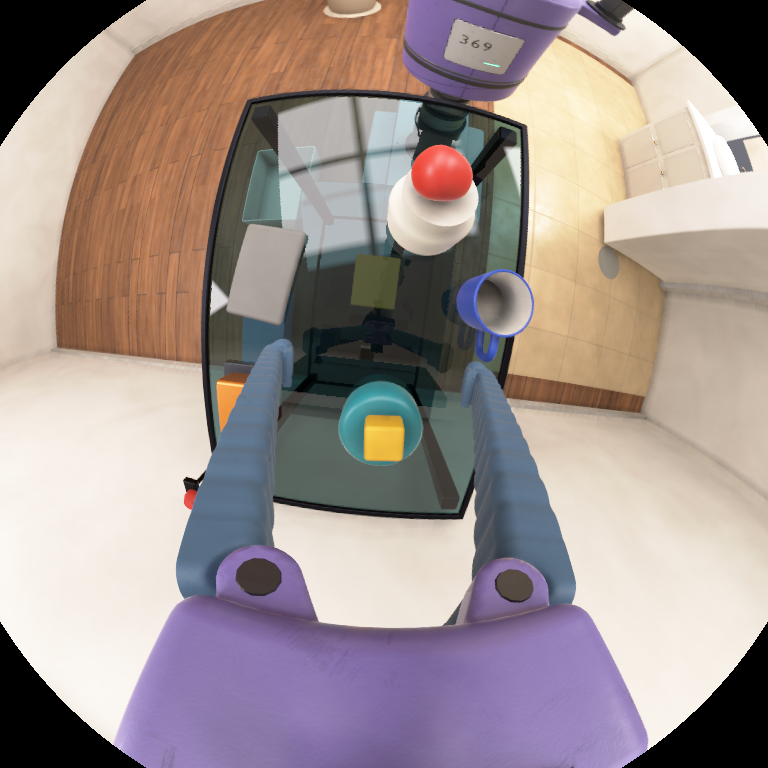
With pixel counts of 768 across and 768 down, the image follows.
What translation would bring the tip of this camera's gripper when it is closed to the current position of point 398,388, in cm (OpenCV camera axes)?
(2.5, 2.2, 5.6)

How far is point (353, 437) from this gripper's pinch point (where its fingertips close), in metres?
0.10

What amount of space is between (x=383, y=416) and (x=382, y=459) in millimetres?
52

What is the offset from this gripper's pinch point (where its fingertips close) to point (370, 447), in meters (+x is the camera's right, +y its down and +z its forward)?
(-0.009, 0.087, -0.002)

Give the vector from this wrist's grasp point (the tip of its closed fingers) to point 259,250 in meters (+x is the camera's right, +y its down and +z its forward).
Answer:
(-0.159, -0.161, 0.002)

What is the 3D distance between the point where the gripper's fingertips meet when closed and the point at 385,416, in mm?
60

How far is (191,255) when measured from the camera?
41.33 inches

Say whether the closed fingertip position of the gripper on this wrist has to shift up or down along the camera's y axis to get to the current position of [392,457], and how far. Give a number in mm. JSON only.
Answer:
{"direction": "down", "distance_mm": 100}

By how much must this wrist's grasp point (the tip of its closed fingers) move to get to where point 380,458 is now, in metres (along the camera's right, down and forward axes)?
(0.002, 0.101, 0.002)

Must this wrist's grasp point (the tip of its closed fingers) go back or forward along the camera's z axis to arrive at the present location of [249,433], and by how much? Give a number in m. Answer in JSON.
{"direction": "back", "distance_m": 0.203}

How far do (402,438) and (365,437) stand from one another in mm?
41

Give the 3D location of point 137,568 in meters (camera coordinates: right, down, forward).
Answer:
(-0.375, 0.281, 0.220)

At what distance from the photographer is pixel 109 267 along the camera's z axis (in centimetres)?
100.4

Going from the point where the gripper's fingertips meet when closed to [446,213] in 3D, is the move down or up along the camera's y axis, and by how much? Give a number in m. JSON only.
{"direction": "up", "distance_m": 0.148}

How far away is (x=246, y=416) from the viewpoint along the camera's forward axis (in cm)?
11.3

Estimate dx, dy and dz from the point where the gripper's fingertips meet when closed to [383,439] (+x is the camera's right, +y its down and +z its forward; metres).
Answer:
(0.005, 0.078, -0.005)

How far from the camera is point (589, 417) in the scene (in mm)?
1209

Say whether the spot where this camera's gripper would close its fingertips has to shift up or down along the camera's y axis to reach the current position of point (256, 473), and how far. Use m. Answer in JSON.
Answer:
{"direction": "down", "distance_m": 0.045}

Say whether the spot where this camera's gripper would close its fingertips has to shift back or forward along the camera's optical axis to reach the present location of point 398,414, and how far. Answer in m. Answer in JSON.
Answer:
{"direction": "forward", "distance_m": 0.030}

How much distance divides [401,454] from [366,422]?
0.06 meters
